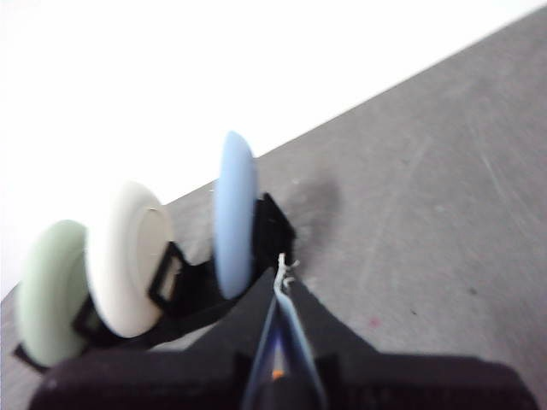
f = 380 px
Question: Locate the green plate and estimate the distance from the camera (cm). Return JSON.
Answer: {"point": [47, 295], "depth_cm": 46}

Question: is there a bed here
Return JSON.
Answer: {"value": false}

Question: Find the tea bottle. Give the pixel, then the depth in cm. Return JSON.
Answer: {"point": null, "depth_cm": null}

